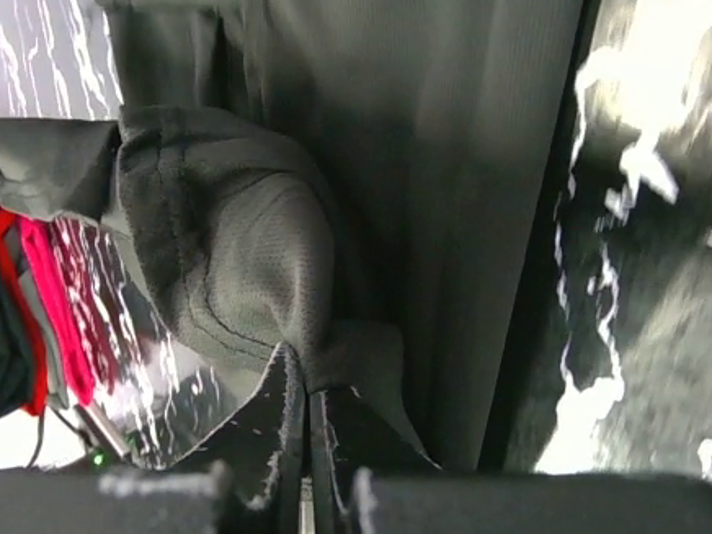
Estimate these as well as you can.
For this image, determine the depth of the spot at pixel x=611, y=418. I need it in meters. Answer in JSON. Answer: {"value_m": 0.168}
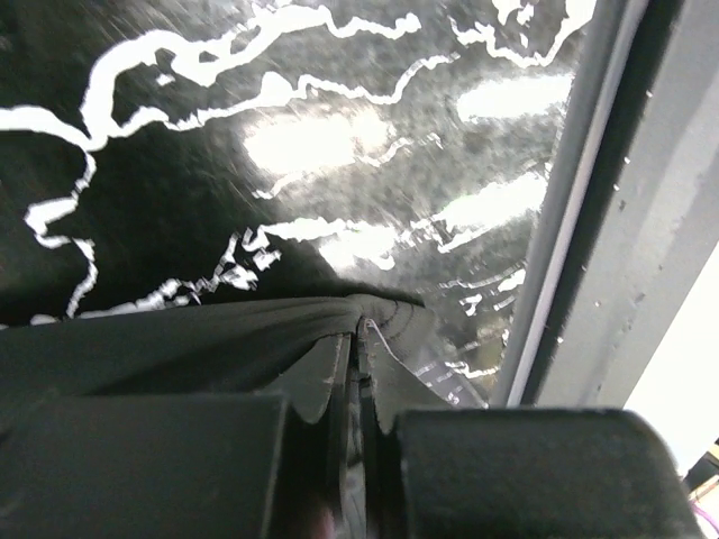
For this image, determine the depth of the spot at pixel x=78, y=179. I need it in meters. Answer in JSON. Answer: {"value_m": 0.096}
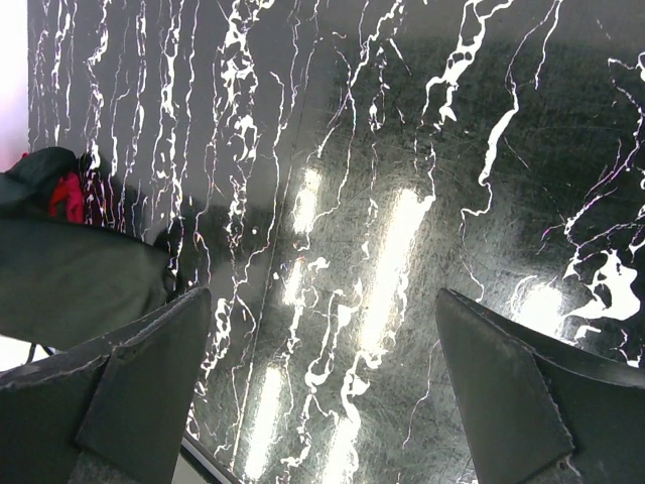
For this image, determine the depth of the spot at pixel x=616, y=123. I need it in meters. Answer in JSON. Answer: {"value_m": 0.213}
